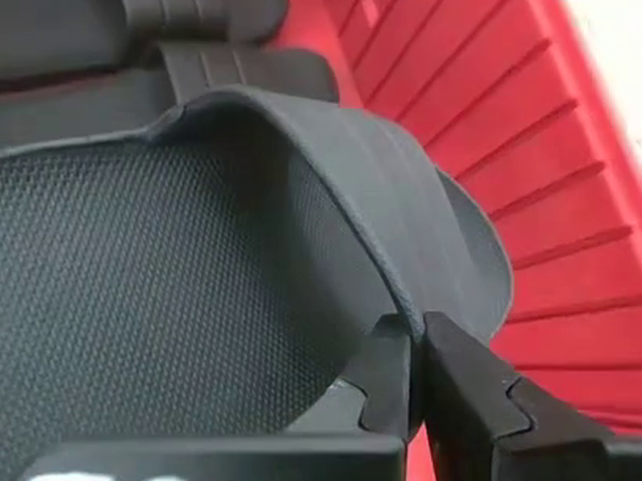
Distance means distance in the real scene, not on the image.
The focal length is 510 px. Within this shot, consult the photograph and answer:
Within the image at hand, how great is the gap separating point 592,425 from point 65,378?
124 millimetres

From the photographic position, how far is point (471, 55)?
0.943 feet

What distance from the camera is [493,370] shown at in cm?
7.5

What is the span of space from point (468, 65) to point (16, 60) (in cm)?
28.1

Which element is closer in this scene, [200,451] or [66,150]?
[200,451]

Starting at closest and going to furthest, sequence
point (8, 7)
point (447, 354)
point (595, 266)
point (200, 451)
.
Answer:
point (200, 451), point (447, 354), point (595, 266), point (8, 7)

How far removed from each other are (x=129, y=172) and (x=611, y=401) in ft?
0.868

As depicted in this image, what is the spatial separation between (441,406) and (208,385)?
0.259ft

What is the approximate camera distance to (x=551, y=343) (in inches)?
11.57

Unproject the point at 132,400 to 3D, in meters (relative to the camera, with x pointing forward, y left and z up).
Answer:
(0.137, 0.049, -0.042)

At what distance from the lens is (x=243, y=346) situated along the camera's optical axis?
145mm

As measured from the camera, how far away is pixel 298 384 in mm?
144

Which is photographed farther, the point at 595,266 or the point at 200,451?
the point at 595,266

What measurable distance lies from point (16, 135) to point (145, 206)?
0.236 meters

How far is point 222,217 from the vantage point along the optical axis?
14.8 cm

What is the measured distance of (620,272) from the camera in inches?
9.21

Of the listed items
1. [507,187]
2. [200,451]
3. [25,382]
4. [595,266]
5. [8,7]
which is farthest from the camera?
[8,7]

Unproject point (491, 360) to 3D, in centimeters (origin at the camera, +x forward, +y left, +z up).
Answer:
(7.8, -2.7, -1.9)

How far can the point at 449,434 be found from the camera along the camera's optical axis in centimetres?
7.6

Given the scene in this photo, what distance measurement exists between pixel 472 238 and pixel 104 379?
117 millimetres

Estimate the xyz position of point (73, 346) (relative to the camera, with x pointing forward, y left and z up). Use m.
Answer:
(0.136, 0.063, -0.027)

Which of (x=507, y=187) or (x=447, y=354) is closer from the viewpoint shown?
(x=447, y=354)

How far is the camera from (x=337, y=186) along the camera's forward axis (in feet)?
0.351
